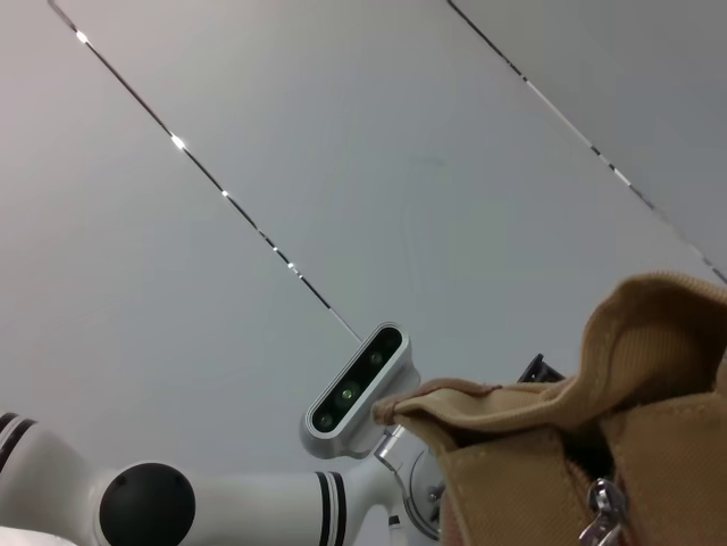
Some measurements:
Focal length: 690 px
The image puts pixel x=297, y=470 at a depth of 85.1 cm.
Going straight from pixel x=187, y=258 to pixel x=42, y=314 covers 18.7 cm.
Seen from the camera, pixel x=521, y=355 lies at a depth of 91.0 cm.
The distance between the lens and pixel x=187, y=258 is 89.3 cm.
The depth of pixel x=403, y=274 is 91.7 cm.
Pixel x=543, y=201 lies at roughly 94.9 cm from the camera.
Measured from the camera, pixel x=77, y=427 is 83.8 cm away.
